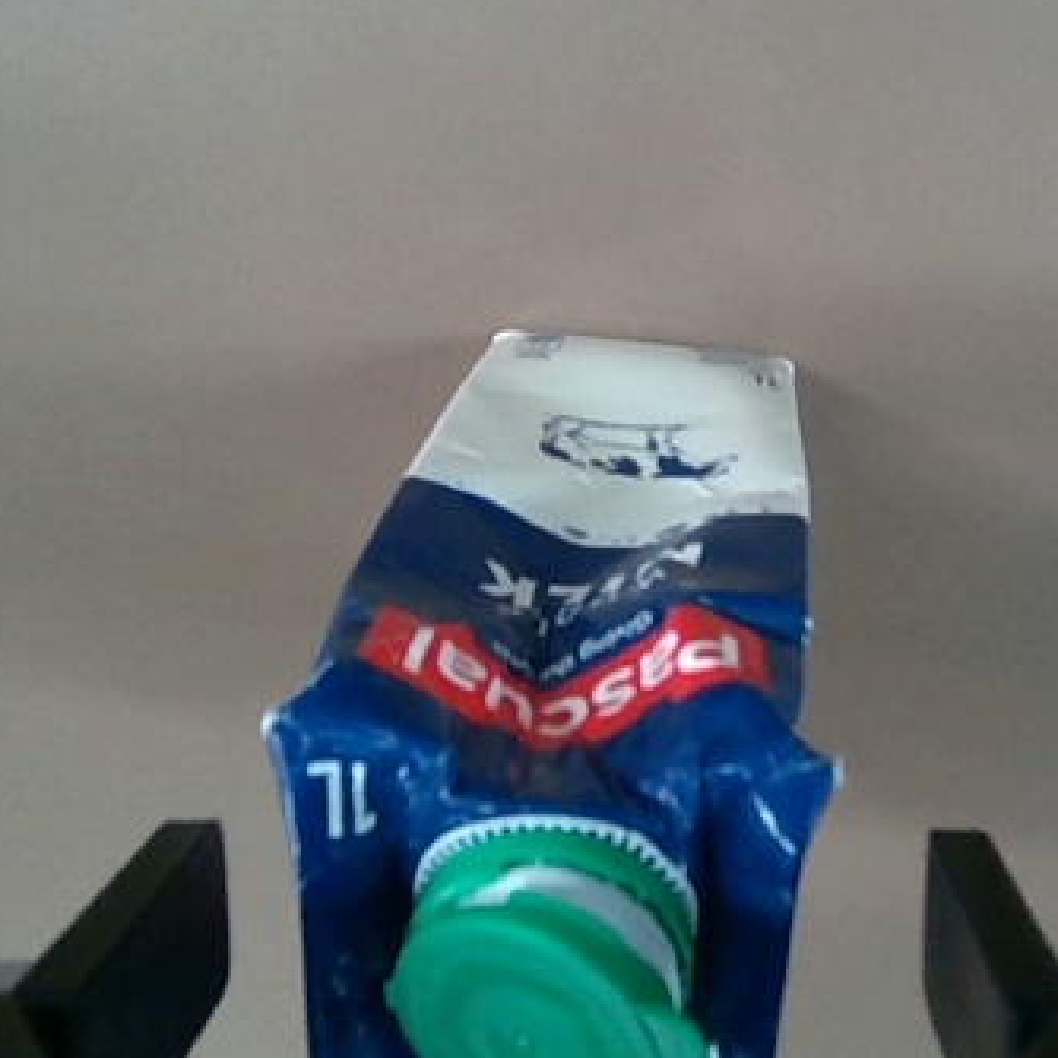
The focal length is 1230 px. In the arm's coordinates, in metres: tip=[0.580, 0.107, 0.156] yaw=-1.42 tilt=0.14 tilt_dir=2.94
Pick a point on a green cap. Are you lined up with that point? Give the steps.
Green cap: pixel (540, 983)
Where the gripper would land: (589, 862)
Error right in the picture ≈ 0.000 m
Error up in the picture ≈ 0.014 m (measured parallel to the ground, though from here the point appears below the landing spot)
Picture right, in the arm's axes = (cos(yaw), sin(yaw)) = (cos(-1.42), sin(-1.42)) = (0.150, -0.989)
Picture up, in the arm's axes = (-sin(yaw), cos(yaw)) = (0.989, 0.150)
Move = error right × picture right + error up × picture up = 0.000 × (0.150, -0.989) + 0.014 × (0.989, 0.150) = (0.014, 0.002) m
Goal = tip + move = (0.580, 0.107) + (0.014, 0.002) = (0.594, 0.109) m
Distance to move = √(0.014² + 0.002²) = 0.014 m
Lined up (within 0.02 m)? 0.014 < 0.02, so yes
